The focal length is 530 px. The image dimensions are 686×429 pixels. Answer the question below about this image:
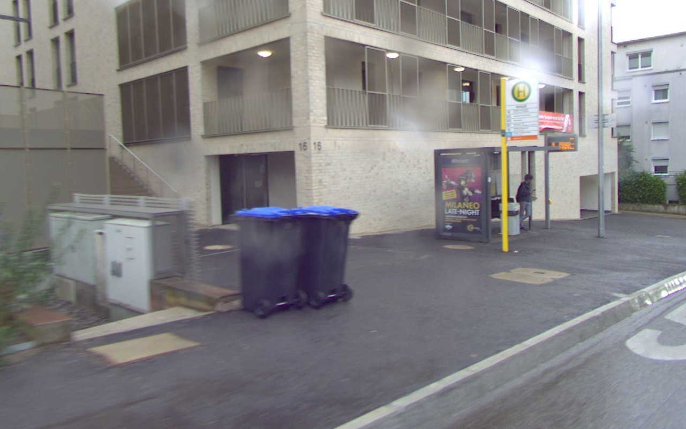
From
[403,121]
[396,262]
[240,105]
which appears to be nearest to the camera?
[396,262]

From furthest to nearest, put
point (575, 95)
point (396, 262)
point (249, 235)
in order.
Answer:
1. point (575, 95)
2. point (396, 262)
3. point (249, 235)

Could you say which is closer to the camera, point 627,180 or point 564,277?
point 564,277

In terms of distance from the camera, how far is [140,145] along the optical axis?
19483 millimetres

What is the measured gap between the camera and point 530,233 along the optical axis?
1639cm

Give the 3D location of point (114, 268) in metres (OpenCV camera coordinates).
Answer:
(-3.09, 0.69, 7.05)

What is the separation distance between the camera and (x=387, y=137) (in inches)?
637

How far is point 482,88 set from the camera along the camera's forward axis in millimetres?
20637

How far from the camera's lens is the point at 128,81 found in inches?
782

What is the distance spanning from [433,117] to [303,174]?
630 centimetres

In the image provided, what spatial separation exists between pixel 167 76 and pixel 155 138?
2.41m

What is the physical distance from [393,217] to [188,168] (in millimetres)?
6929

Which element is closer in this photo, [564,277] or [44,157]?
[564,277]

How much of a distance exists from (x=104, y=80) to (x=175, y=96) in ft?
17.5

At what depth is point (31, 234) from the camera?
4.35 m

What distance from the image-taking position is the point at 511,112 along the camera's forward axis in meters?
11.8

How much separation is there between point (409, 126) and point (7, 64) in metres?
24.5

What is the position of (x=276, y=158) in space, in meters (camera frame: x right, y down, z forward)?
(-2.40, -1.92, 18.85)

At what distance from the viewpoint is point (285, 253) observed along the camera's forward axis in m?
5.47

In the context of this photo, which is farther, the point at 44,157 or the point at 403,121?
the point at 403,121

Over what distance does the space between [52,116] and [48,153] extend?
95cm

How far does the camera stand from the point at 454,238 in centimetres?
1456

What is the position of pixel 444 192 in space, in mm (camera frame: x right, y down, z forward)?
(2783, -606, 14760)
